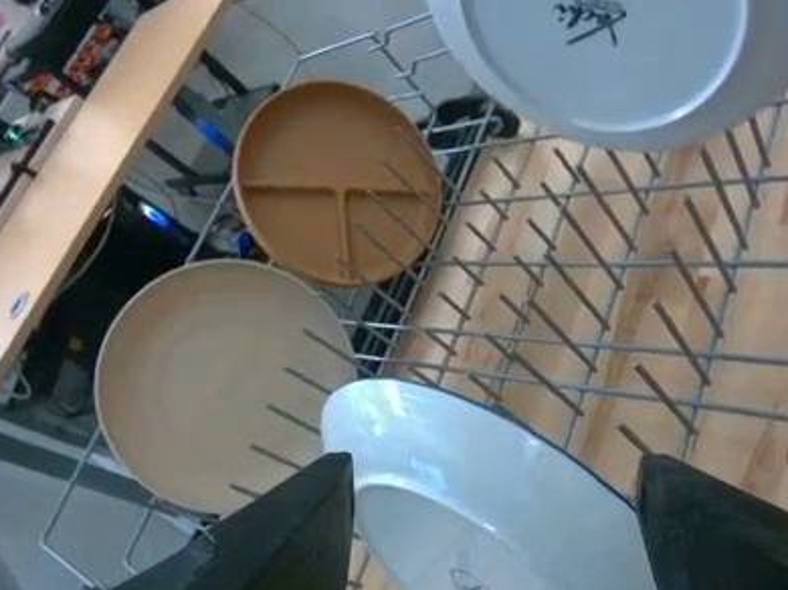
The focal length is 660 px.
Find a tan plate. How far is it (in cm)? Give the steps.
Pixel: (336, 166)
Edges: (239, 144), (434, 222)
Size in pixels = √((434 - 239)² + (222 - 144)²) = 210 px
Actual size ≈ 17.9 cm
Distance from the camera = focal length × actual size / size in pixels = 660 × 17.9 / 210 = 56.3 cm
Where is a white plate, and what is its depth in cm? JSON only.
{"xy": [498, 528], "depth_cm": 24.2}
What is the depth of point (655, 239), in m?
0.506
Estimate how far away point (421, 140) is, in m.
0.592
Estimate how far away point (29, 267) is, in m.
1.725
